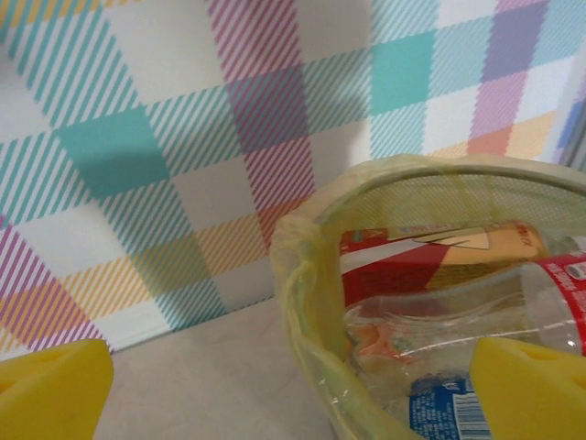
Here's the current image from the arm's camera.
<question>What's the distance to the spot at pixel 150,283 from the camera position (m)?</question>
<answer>about 0.496 meters</answer>
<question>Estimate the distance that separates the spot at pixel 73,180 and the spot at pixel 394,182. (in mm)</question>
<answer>about 328 millimeters</answer>
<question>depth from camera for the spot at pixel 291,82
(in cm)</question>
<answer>about 40.3 centimeters</answer>
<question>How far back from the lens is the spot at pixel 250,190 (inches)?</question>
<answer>about 18.4 inches</answer>
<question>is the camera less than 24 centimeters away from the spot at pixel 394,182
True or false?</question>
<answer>false</answer>
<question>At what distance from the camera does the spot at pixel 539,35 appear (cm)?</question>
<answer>about 48.9 centimeters</answer>
